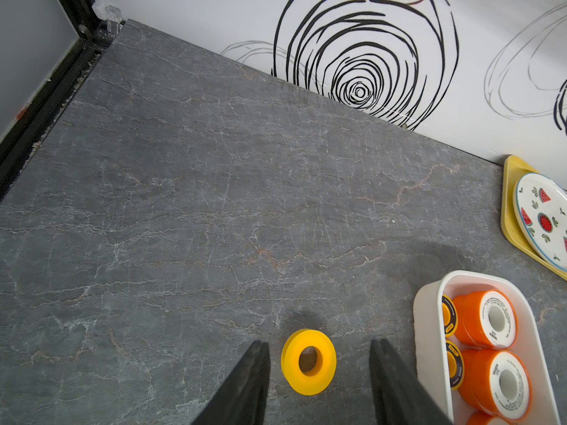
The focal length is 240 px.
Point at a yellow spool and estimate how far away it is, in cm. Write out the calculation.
Location: (310, 383)
Edges: (281, 359), (336, 365)
Apparent size = √((336 − 281)² + (365 − 359)²) = 55 px
Actual size ≈ 6.1 cm
Depth = focal length × actual size ÷ apparent size = 240 × 6.1 ÷ 55 = 26.6 cm
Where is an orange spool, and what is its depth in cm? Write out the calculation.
Location: (488, 326)
Edges: (459, 321), (516, 318)
Apparent size = √((516 − 459)² + (321 − 318)²) = 57 px
Actual size ≈ 8.1 cm
Depth = focal length × actual size ÷ apparent size = 240 × 8.1 ÷ 57 = 34.1 cm
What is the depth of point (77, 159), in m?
0.271
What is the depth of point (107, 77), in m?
0.314
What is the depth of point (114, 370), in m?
0.222
